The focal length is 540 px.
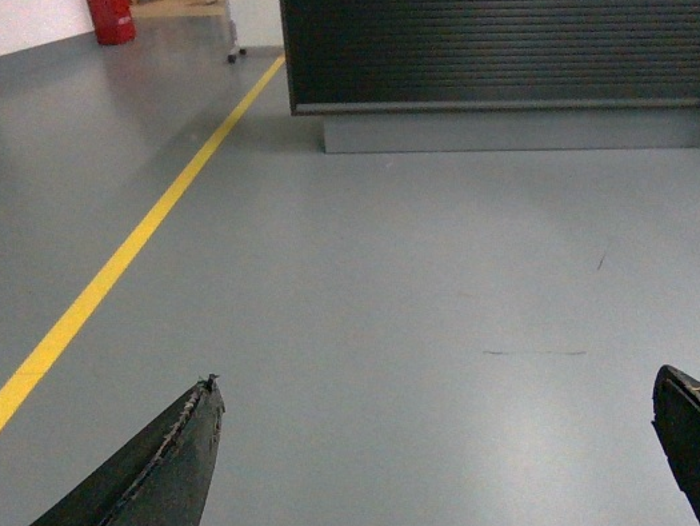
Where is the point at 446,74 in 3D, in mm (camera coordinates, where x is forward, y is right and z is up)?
(1647, 299, 590)

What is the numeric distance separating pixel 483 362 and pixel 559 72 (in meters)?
1.117

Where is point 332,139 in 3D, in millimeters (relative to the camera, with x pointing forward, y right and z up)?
(1826, -57, 421)

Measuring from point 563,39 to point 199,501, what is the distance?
1.781 meters

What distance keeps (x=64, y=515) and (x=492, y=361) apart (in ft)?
3.021

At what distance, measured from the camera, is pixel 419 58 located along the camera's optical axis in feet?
5.340

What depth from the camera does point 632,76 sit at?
161.4 centimetres

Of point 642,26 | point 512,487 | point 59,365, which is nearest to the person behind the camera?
point 512,487

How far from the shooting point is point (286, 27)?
5.261 feet

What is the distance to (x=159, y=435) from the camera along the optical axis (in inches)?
3.32

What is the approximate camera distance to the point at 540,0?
5.014 ft

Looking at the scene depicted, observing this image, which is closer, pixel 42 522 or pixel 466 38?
pixel 42 522

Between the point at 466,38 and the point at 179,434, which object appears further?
the point at 466,38

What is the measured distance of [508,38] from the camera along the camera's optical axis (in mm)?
1583

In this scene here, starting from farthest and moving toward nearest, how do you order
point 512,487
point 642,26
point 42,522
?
1. point 642,26
2. point 512,487
3. point 42,522

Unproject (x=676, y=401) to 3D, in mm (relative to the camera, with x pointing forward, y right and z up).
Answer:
(87, 56, -24)

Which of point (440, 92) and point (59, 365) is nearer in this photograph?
point (59, 365)

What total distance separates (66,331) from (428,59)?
4.036 ft

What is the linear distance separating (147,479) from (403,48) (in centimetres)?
169.8

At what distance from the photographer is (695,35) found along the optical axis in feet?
5.069

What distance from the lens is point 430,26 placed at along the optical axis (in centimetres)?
158.3

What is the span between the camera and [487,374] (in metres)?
0.909
